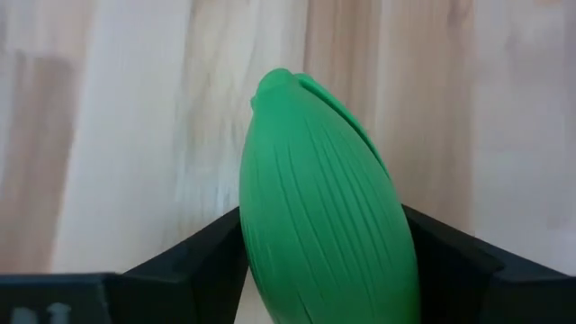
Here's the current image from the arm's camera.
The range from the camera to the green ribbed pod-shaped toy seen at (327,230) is 7.1 centimeters.
